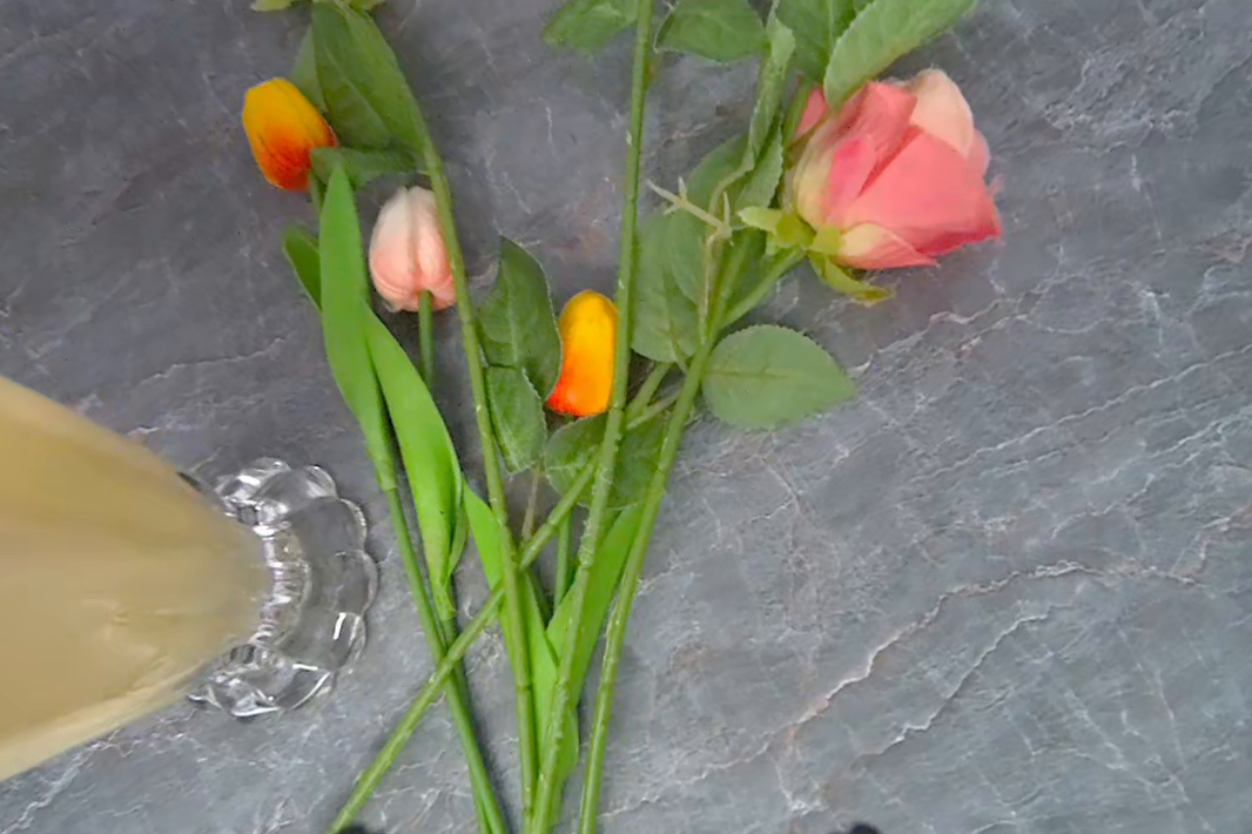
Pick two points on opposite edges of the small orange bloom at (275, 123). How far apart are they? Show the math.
Physical size ≈ 3.9 cm
Endpoints: (250, 91), (310, 167)
Size in the image = √((310 - 250)² + (167 - 91)²) = 97 px
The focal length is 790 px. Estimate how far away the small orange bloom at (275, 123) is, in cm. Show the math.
Distance = focal length × physical size / size in the image = 790 × 3.9 / 97 = 31.8 cm
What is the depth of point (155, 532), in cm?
19.9
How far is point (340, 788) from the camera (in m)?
0.285
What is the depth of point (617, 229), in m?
0.304
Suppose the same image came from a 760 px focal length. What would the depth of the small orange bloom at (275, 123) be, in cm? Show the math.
Distance = focal length × physical size / size in the image = 760 × 3.9 / 97 = 30.6 cm
